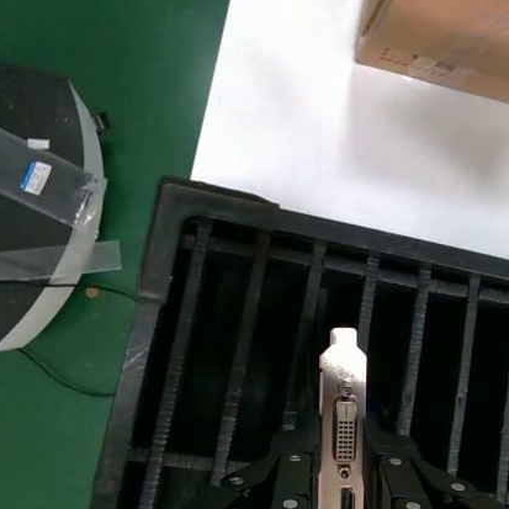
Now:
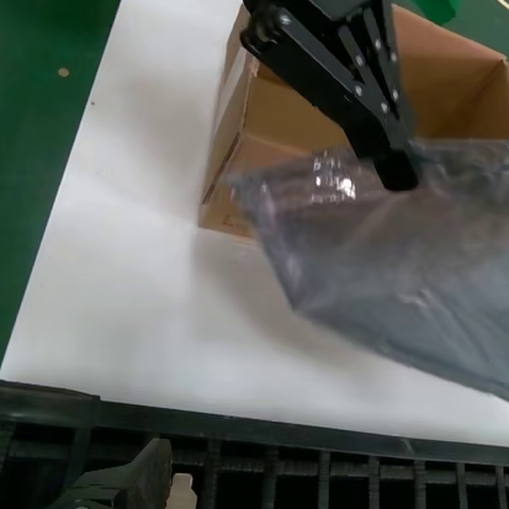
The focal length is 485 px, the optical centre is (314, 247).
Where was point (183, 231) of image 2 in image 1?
[341, 65]
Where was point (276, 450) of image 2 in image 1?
[429, 270]
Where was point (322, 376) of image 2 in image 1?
[471, 217]
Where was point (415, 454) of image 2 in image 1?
out of view
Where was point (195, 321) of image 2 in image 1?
[350, 155]
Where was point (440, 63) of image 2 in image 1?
out of view
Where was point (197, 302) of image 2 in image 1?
[353, 138]
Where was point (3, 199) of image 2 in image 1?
[162, 49]
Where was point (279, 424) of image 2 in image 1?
[435, 246]
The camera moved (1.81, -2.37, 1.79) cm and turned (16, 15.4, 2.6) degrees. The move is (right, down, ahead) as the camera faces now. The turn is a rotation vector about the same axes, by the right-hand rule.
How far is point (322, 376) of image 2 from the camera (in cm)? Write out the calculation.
In image 1: (471, 217)
Lens distortion: small
Corrected for the turn = (471, 217) rotated by (-16, -15.4, -2.6) degrees = (338, 349)
Disparity in y = 349 - 376 = -27 px
Pixels from centre = 349 - 247 = 102 px
Depth = (focal length * move down - pixels from centre * move ahead) / disparity = (485 * (-2.37) - 102 * 1.79) / (-27) = (-1149.45 - 182.58) / (-27) = -1332.03 / (-27) = 49.3 cm
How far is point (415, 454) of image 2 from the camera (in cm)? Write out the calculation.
In image 1: out of view, so can't triangulate
Depth: about 34.6 cm
